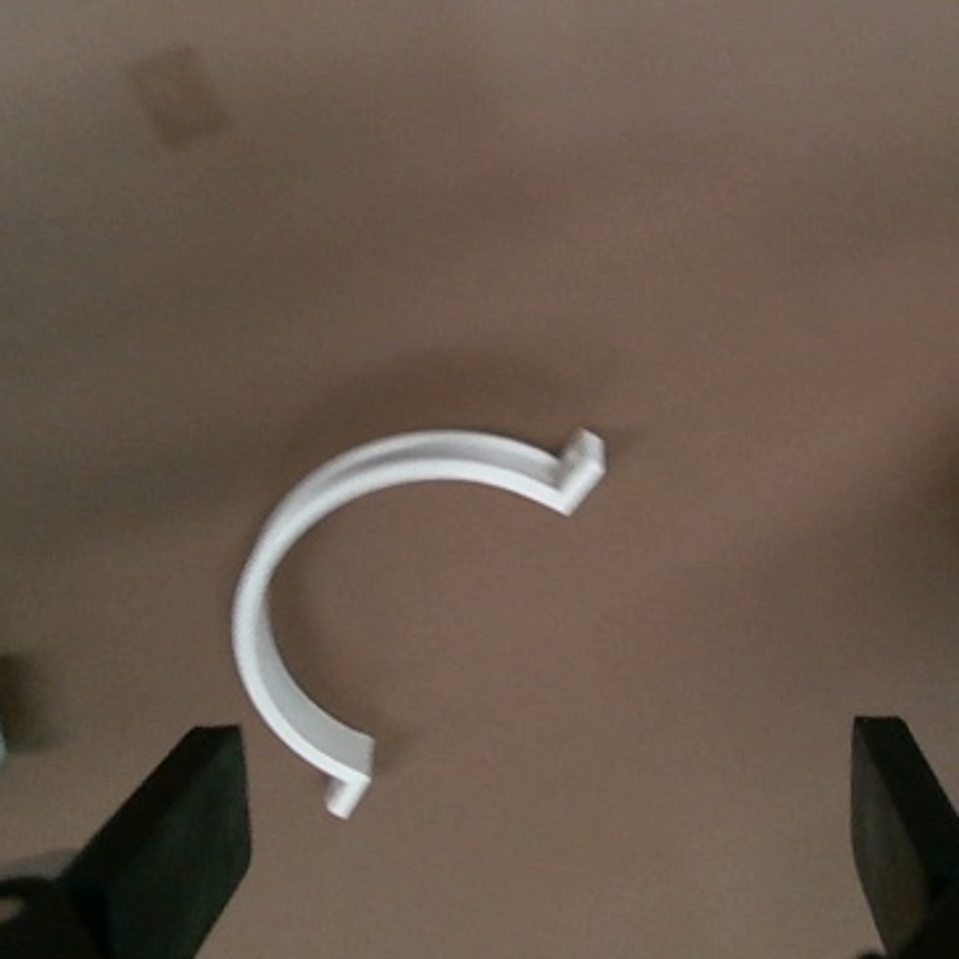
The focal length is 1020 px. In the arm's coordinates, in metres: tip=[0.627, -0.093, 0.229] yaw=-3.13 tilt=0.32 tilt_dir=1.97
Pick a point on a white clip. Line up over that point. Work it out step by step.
White clip: at (259, 620)
Spot straight below the gripper: (509, 286)
Offset right in the image ≈ -0.106 m
Offset up in the image ≈ -0.125 m
Image right, in the arm's axes = (cos(yaw), sin(yaw)) = (cos(-3.13), sin(-3.13)) = (-1.000, -0.012)
Image up, in the arm's axes = (-sin(yaw), cos(yaw)) = (0.012, -1.000)
Move = offset right * image right + offset up * image up = -0.106 * (-1.000, -0.012) + (-0.125) * (0.012, -1.000) = (0.104, 0.126) m
New position = tip + move = (0.627, -0.093) + (0.104, 0.126) = (0.731, 0.033) m
Length of the move = sqrt(0.104^2 + 0.126^2) = 0.163 m
Lined up to begin with (within 0.02 m)? 0.163 >= 0.02, so no
